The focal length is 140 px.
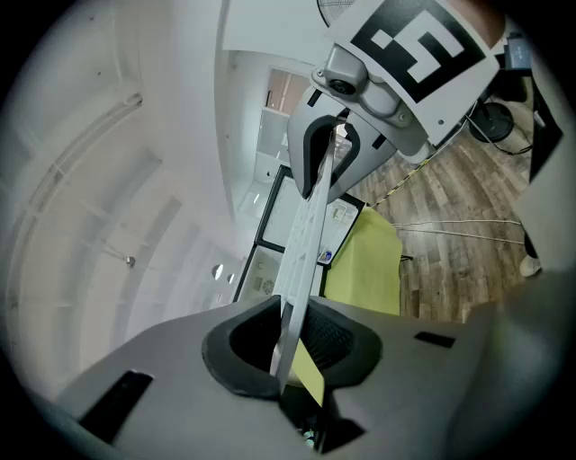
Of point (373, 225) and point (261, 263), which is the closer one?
point (373, 225)

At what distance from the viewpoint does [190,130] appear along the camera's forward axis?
1.41 metres

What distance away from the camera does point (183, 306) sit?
10.892ft

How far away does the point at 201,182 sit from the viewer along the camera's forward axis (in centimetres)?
259.2

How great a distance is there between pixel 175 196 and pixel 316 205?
4219mm

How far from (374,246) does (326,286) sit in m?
0.37

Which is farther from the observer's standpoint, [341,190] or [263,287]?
[263,287]

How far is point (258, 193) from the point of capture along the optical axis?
4328 millimetres

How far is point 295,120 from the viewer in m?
0.10

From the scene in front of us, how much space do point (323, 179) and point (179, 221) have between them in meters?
4.23

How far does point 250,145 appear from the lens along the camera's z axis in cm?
325.4

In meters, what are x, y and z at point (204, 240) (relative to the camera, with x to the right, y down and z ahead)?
(-2.832, 0.402, 4.154)

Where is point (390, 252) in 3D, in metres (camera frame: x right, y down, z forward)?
(0.620, 0.151, 0.716)

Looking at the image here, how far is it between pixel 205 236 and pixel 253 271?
4183mm

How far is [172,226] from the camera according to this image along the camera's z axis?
287.5 cm

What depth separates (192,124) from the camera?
4.277 feet
